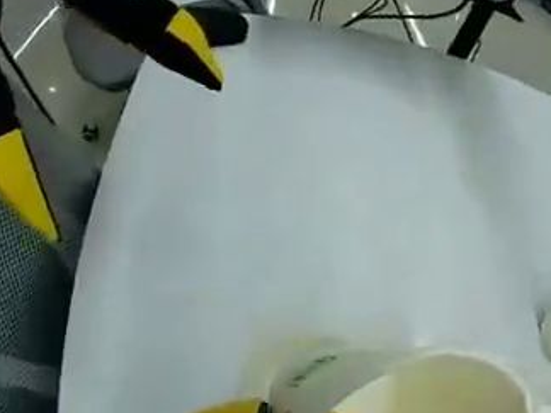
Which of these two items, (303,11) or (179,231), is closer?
(179,231)

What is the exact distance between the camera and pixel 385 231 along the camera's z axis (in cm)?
29.6

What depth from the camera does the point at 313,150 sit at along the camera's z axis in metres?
0.328

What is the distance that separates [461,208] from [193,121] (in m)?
0.275

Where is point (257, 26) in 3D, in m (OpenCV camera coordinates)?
(-0.022, -0.235, 0.424)

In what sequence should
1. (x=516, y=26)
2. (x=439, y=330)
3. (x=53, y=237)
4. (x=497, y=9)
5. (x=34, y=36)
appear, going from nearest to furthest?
1. (x=53, y=237)
2. (x=439, y=330)
3. (x=497, y=9)
4. (x=34, y=36)
5. (x=516, y=26)

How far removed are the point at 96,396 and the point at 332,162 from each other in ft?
0.902

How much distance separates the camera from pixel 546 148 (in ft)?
1.357

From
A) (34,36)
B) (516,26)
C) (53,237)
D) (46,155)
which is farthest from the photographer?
(516,26)

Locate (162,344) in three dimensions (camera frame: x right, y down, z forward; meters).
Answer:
(-0.078, 0.095, 0.226)

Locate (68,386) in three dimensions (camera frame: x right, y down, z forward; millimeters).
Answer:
(-145, 125, 198)

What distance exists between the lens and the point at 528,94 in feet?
1.562

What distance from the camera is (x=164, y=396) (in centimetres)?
20.8

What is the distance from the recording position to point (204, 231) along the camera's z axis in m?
0.272

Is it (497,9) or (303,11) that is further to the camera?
(303,11)

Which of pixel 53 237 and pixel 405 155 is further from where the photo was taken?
pixel 405 155

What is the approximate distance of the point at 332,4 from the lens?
1.848m

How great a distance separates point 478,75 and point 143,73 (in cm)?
47.1

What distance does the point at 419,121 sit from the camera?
14.78 inches

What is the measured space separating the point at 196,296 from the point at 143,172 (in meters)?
0.118

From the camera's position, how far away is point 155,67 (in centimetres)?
36.3

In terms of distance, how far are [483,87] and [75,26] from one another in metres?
1.089

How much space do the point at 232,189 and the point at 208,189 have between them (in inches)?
0.78
